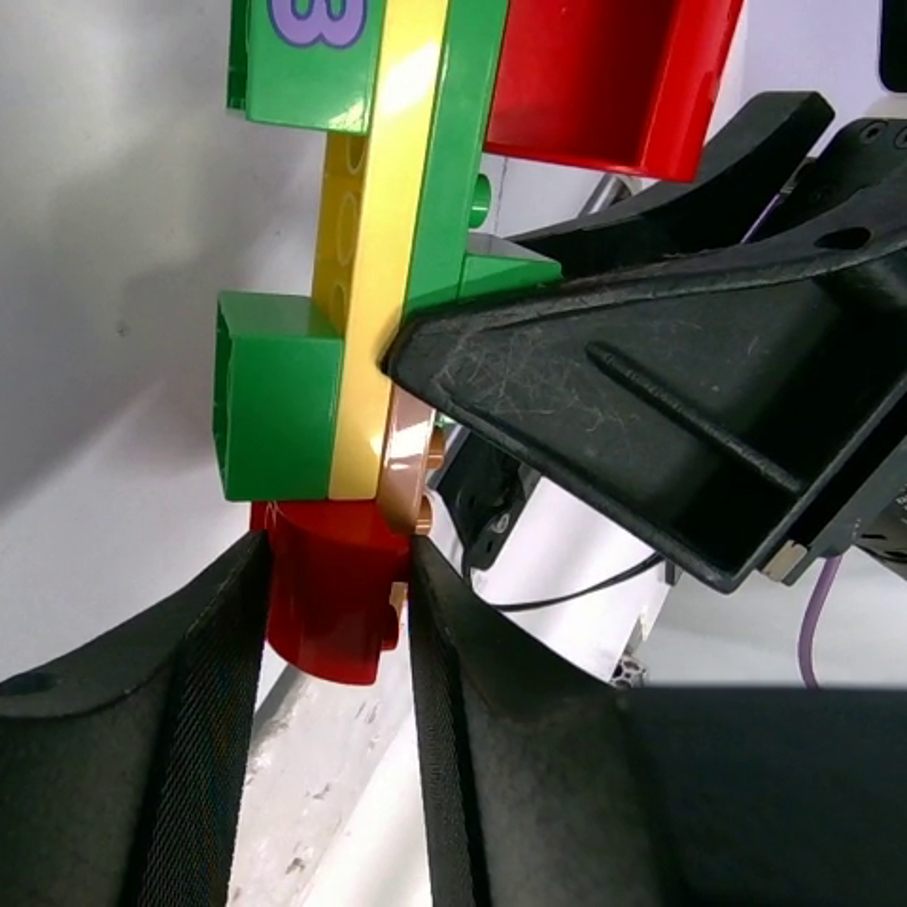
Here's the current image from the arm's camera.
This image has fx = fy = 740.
### How wide is the green brick near x=276, y=344, so I know how far to open the claw? (Unit: centimeters) Number only.
2.1

### What's the overall length of the green brick near x=276, y=344? (Unit: centimeters) Number only.
3.7

### what depth is the green brick near x=276, y=344 at
(Unit: centimeters) Number only.
12.1

